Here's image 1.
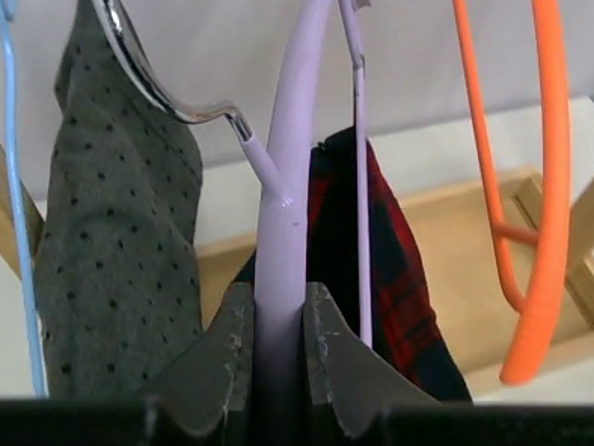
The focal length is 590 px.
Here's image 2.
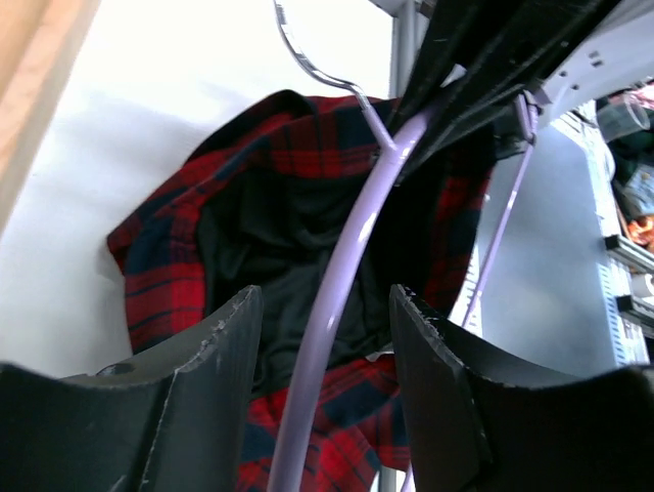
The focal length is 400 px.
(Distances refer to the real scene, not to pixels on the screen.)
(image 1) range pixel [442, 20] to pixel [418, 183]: 0.208 metres
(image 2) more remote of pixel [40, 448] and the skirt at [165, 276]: The skirt at [165, 276]
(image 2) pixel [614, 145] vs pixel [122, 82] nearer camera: Pixel [122, 82]
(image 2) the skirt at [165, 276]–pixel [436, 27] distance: 0.200 metres
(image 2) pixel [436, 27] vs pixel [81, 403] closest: Pixel [81, 403]
